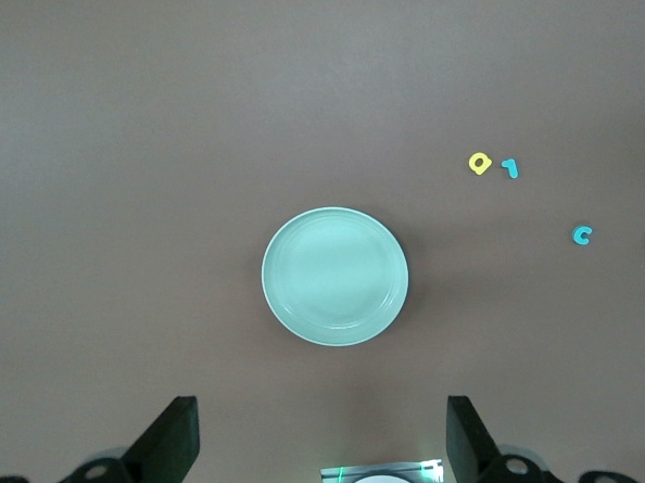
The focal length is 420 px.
* **distance from fingertips to the green plate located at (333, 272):** 421 millimeters.
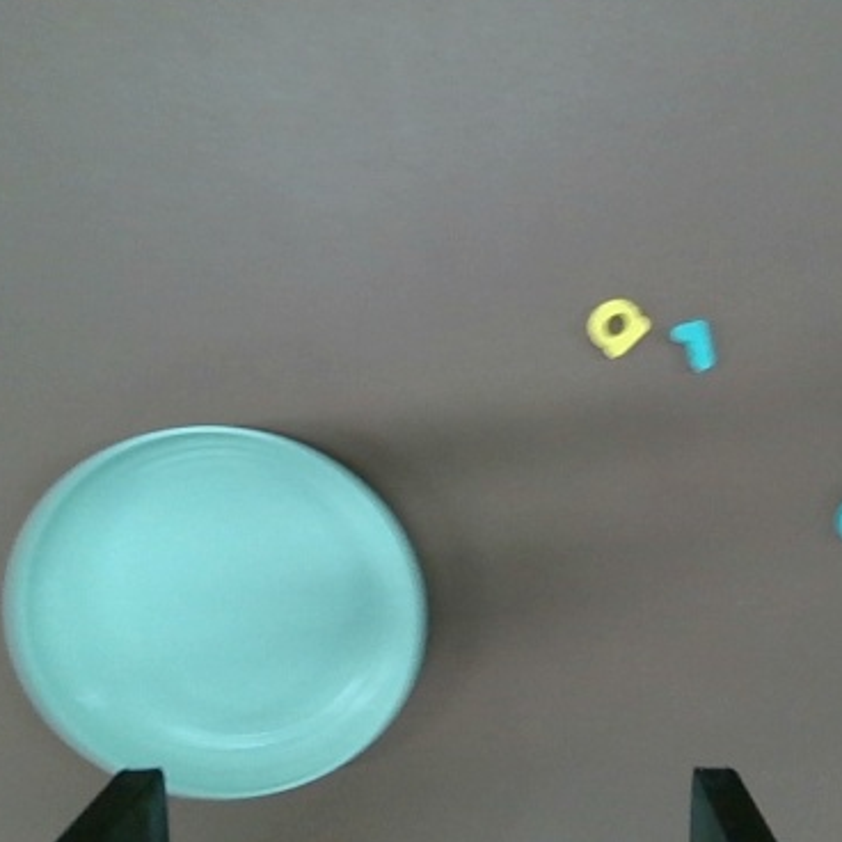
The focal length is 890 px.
* **distance from fingertips to the green plate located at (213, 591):** 315 millimeters.
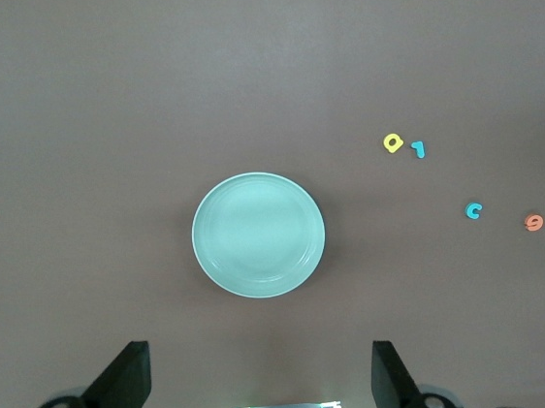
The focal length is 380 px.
* **distance from fingertips to the green plate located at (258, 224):** 415 millimeters.
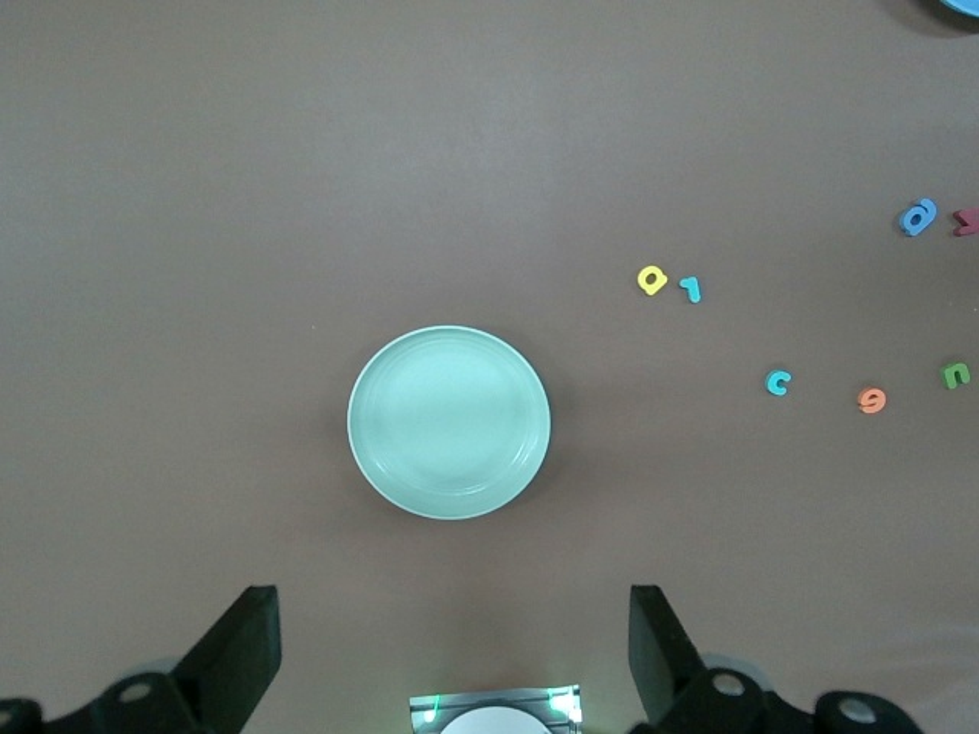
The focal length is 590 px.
* **distance from fingertips to the green plate located at (450, 413):** 435 millimeters.
